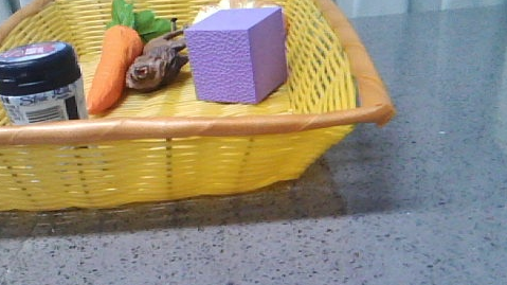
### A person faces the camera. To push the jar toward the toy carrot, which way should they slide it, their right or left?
left

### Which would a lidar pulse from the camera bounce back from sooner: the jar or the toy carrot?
the jar

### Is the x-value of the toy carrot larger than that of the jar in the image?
yes

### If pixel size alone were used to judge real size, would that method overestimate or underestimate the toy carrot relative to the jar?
underestimate

